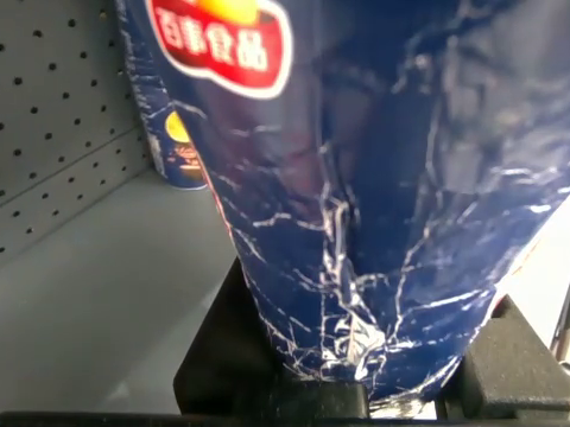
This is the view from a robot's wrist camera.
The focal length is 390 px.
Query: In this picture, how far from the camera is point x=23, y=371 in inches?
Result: 11.8 inches
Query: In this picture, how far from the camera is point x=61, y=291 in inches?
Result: 13.4 inches
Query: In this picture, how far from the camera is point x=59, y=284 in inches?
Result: 13.6 inches
